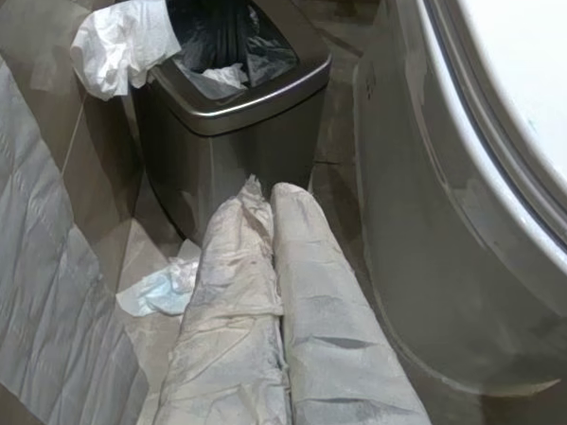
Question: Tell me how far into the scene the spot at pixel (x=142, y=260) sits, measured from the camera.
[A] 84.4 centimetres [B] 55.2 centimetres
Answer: [A] 84.4 centimetres

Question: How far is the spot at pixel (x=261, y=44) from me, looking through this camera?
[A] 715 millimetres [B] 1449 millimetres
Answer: [A] 715 millimetres

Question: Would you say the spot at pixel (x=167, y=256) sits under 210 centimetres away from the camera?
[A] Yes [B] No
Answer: [A] Yes

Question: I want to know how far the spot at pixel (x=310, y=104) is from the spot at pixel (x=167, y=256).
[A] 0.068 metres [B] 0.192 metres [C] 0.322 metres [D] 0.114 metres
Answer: [C] 0.322 metres

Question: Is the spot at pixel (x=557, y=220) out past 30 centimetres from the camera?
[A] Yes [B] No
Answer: [A] Yes

